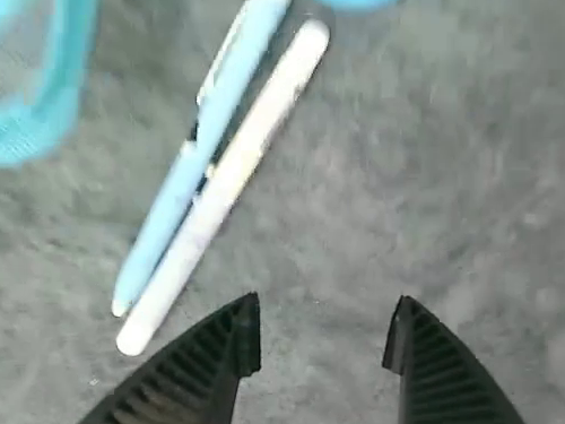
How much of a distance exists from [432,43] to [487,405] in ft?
0.440

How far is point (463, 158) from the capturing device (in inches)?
7.48

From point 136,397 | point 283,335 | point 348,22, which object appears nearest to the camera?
point 136,397

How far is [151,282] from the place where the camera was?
0.192 m

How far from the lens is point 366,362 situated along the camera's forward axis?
0.671 feet

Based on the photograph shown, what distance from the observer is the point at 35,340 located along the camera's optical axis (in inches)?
8.09

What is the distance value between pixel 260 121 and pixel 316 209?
0.040m

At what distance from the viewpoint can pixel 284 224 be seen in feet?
0.642

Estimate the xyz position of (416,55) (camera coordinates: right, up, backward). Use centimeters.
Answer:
(4.8, 5.6, -18.4)

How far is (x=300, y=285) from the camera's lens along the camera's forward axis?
199 mm

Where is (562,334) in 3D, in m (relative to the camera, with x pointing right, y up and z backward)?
(0.114, -0.050, -0.201)

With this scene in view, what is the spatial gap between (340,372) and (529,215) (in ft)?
0.318

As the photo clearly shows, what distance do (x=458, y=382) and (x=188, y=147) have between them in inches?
4.77

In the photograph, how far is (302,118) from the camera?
189 mm

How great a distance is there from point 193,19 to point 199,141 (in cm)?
4.3

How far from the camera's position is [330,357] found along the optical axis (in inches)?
8.05

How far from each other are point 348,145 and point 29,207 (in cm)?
12.1

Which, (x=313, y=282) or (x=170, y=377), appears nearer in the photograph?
(x=170, y=377)

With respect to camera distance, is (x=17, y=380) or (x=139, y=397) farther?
(x=17, y=380)

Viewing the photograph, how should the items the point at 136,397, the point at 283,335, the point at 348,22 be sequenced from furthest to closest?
1. the point at 283,335
2. the point at 348,22
3. the point at 136,397

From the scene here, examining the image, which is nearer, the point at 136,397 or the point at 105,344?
the point at 136,397

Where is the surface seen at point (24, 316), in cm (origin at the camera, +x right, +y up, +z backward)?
(-10.1, -4.1, -20.4)

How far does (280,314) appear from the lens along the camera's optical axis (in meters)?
0.202
